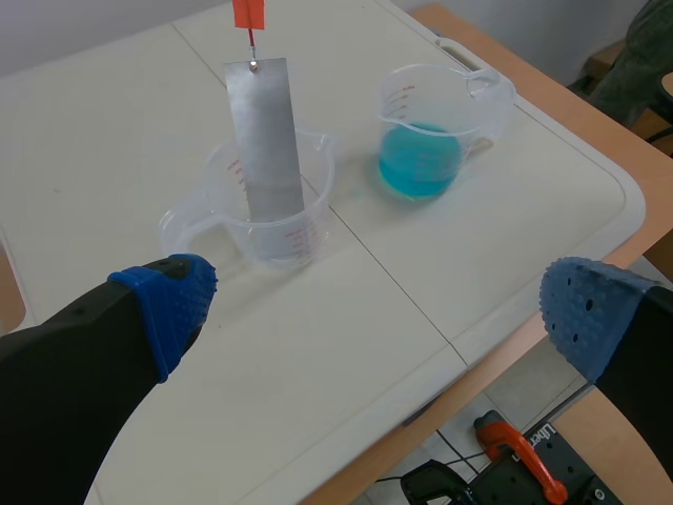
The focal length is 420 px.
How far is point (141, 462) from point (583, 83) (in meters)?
2.103

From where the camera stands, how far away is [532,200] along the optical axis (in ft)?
1.294

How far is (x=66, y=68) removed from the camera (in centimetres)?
47.8

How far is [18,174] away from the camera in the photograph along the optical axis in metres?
0.396

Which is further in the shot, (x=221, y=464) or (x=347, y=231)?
(x=347, y=231)

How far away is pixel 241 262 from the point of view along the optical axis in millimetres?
355

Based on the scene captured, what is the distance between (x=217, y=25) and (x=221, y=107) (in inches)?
6.24

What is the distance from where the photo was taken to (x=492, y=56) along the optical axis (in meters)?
0.877

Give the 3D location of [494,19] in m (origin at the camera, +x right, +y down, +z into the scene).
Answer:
(0.435, -0.679, 1.151)

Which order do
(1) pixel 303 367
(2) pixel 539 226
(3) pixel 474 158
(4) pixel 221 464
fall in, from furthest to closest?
1. (3) pixel 474 158
2. (2) pixel 539 226
3. (1) pixel 303 367
4. (4) pixel 221 464

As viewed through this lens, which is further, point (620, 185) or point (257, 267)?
point (620, 185)

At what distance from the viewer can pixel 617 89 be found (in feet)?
3.096

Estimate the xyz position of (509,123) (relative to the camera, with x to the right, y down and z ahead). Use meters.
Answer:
(0.185, -0.150, 0.450)

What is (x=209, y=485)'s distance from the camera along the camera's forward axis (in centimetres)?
26.8

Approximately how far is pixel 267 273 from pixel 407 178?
0.490 feet

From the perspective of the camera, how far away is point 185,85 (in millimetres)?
470

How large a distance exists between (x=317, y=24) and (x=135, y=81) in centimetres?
24.1
